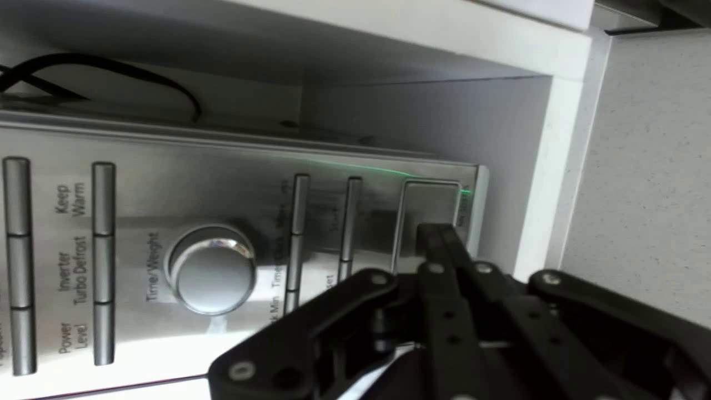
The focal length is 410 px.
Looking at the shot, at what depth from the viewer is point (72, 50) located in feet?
1.204

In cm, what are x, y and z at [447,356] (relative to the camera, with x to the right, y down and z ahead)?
(1.8, 3.1, 8.0)

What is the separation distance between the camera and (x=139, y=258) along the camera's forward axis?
5.21 inches

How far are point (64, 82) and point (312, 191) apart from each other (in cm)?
37.3

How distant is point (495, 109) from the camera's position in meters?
0.199

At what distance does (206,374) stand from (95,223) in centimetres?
7.2

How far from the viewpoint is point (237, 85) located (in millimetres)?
459

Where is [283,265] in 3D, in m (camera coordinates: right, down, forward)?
(-0.029, 0.024, 0.154)

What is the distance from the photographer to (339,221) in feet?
0.526

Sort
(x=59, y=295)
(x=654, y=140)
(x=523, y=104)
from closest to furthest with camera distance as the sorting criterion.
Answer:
(x=59, y=295) → (x=523, y=104) → (x=654, y=140)

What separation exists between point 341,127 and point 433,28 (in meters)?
0.245

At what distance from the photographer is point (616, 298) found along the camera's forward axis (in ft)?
0.358

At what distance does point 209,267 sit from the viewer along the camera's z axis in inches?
5.18

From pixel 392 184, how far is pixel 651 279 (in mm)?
632

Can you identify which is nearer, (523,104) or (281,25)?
(281,25)

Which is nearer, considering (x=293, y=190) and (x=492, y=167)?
(x=293, y=190)

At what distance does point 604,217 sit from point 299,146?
688 millimetres

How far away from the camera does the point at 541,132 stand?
17.7 centimetres

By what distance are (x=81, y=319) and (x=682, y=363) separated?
0.540 ft

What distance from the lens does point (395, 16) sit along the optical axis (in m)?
0.125

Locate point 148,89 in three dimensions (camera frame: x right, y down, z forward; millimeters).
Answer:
(-218, -116, 422)

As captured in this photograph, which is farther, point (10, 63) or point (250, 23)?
point (10, 63)

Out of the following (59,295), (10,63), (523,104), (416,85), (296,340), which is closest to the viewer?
(296,340)
